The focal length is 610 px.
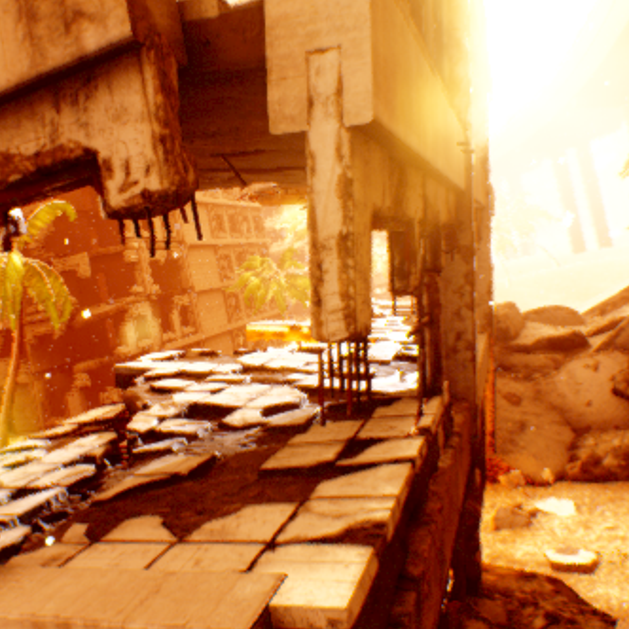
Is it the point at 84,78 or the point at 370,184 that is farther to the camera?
the point at 370,184

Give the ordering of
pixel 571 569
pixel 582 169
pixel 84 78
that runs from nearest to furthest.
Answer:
pixel 84 78
pixel 571 569
pixel 582 169

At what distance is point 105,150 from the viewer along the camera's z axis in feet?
7.95

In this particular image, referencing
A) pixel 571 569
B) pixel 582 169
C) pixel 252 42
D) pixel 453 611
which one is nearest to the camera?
pixel 252 42

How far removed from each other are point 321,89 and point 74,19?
1.06 metres

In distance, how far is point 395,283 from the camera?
4.22 meters

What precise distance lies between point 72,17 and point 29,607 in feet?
8.71

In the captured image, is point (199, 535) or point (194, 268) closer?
point (199, 535)

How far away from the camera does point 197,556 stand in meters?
3.12

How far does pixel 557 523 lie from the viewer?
10220mm

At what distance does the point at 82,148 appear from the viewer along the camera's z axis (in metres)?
2.46

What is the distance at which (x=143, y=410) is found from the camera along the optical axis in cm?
699

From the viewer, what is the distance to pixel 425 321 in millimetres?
5247

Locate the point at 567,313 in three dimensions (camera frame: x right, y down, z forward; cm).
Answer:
(668, -15, 1775)

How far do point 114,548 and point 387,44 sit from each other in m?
2.98

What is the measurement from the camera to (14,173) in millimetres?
2582

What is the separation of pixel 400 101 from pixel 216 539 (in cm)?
247

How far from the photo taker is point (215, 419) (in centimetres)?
681

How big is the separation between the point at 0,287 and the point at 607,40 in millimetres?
39684

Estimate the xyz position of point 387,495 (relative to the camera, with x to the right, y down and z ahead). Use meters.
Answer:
(0.37, 0.98, 3.56)

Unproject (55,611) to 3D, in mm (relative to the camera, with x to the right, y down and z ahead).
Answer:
(-1187, 1332, 2725)

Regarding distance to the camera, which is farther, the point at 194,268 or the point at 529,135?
the point at 529,135

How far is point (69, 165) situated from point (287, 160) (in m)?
3.41
